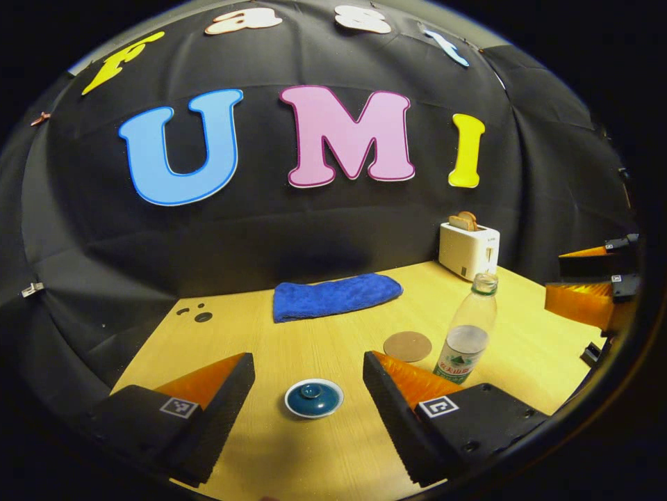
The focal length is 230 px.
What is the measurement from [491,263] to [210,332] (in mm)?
826

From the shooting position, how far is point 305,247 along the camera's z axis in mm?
597

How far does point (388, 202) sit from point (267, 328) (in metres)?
0.489

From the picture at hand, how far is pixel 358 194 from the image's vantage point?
56.8 centimetres

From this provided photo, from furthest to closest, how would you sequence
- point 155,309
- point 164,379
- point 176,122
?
1. point 155,309
2. point 176,122
3. point 164,379

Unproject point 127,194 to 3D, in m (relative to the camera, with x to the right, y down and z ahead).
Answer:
(-0.519, -0.177, 0.371)

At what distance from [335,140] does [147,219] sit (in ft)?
1.754

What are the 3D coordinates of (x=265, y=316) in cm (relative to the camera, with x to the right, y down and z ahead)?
(-16.8, 18.9, 52.1)

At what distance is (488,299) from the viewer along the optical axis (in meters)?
0.204

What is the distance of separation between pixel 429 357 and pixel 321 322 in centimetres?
25.9

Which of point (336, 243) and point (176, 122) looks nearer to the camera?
point (176, 122)

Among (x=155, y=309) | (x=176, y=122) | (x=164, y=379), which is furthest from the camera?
(x=155, y=309)

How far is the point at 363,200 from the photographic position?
578 mm

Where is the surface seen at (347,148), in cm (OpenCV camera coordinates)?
(4.1, -28.6, 50.0)

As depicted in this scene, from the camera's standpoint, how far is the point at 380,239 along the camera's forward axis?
0.646 metres

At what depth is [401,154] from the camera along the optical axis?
54.2 cm

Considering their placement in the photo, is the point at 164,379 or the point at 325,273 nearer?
the point at 164,379

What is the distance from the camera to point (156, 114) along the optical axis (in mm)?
307

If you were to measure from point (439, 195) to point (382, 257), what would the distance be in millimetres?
296

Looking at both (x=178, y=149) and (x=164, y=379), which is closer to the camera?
(x=164, y=379)

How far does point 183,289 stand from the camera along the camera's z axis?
1.848 feet

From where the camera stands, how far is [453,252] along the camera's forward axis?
644 millimetres

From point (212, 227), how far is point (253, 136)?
0.277m
